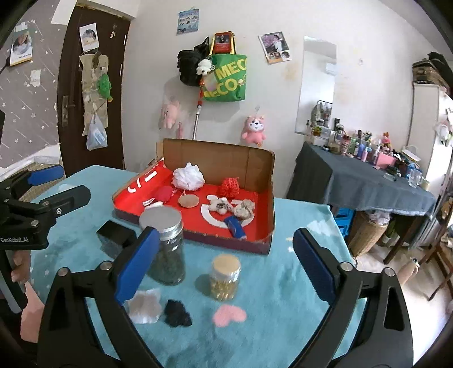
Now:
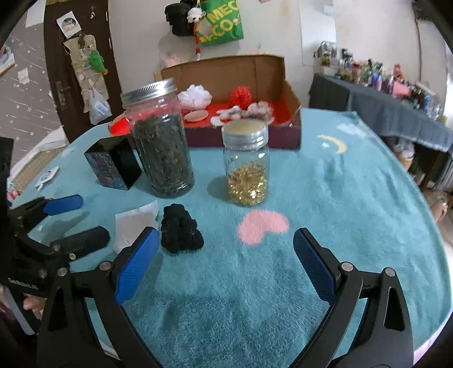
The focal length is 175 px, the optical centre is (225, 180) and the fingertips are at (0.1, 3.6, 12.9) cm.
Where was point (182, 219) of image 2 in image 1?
[181, 313]
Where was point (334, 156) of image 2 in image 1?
[294, 263]
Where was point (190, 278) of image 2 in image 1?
[182, 341]
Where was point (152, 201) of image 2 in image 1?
[154, 285]
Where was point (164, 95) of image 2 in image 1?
[176, 236]
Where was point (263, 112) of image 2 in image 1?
[245, 215]
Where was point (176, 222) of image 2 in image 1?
[177, 314]
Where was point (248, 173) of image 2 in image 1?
[225, 284]
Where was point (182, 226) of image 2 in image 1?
[181, 316]
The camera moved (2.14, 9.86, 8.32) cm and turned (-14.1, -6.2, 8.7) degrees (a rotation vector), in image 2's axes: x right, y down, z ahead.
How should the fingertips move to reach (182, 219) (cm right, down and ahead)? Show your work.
In image 1: (181, 313)
Lens distortion: too large to triangulate
Depth ≈ 13.5 cm
Right of the camera = (x - centre x) · depth / focal length = (182 - 225) · 13.5 / 175 = -3.3 cm
Down from the camera = (y - centre y) · depth / focal length = (219 - 180) · 13.5 / 175 = 3.0 cm
From the fingertips = (right, down, depth) - fingertips = (-3.3, 3.0, 13.5) - (0.1, 3.6, 12.9) = (-3.4, -0.6, 0.6) cm
Between the fingers? maybe
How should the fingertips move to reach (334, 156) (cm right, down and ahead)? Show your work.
In image 1: (294, 263)
Lens distortion: too large to triangulate
Depth ≈ 22.9 cm
Right of the camera ≈ 16.8 cm
Down from the camera ≈ -3.6 cm
From the fingertips = (right, down, depth) - fingertips = (16.8, -3.6, 22.9) - (0.1, 3.6, 12.9) = (16.7, -7.2, 10.0) cm
Between the fingers? no
